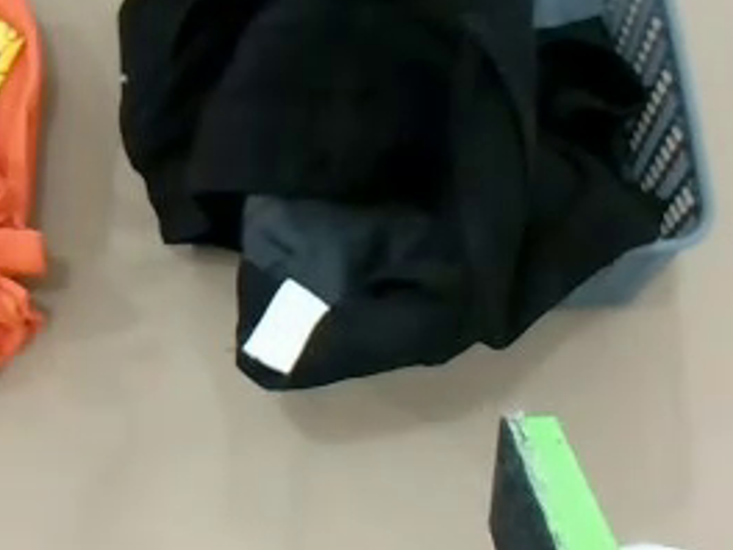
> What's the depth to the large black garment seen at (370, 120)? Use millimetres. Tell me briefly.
The depth of the large black garment seen at (370, 120) is 477 millimetres.
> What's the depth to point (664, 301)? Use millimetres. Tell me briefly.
The depth of point (664, 301) is 610 millimetres.
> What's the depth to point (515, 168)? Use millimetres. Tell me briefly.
The depth of point (515, 168) is 428 millimetres.
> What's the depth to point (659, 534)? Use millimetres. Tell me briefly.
The depth of point (659, 534) is 566 millimetres.
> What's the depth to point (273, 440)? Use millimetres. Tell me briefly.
The depth of point (273, 440) is 595 millimetres.
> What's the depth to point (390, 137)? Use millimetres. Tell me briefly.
The depth of point (390, 137) is 479 millimetres.
